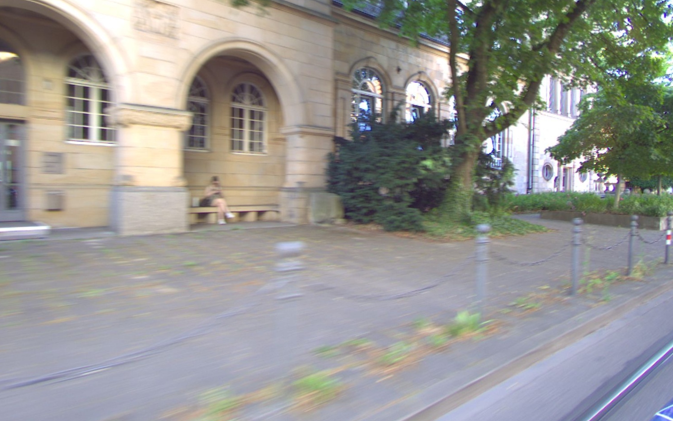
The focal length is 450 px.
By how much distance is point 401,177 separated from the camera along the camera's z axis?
1146cm

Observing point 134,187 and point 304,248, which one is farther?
point 134,187

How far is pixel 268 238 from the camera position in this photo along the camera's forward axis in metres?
9.68

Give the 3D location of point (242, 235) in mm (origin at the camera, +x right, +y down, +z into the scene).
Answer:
(-2135, 536, 10010)

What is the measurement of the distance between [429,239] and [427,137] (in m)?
3.86

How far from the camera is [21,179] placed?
10172mm

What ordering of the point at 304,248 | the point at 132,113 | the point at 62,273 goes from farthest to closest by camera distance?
the point at 132,113 → the point at 304,248 → the point at 62,273

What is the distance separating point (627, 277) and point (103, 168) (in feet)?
37.6

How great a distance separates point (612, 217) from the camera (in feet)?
60.4

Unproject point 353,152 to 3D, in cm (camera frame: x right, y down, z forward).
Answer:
(44, -145, 1163)

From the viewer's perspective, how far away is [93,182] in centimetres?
1104

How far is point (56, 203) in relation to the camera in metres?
10.3

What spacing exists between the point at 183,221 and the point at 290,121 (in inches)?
176

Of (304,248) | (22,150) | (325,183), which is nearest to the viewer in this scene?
(304,248)

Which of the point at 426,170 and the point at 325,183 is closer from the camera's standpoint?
the point at 426,170

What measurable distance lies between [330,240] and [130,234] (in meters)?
4.40

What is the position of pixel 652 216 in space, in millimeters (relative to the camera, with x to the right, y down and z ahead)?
(11852, 194, 17494)

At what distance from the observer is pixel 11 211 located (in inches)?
447

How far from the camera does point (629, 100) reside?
16915mm

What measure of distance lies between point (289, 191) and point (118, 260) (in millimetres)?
6715

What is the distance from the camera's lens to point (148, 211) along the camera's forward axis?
9.86 metres

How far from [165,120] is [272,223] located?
402 centimetres

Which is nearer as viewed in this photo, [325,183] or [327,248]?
[327,248]
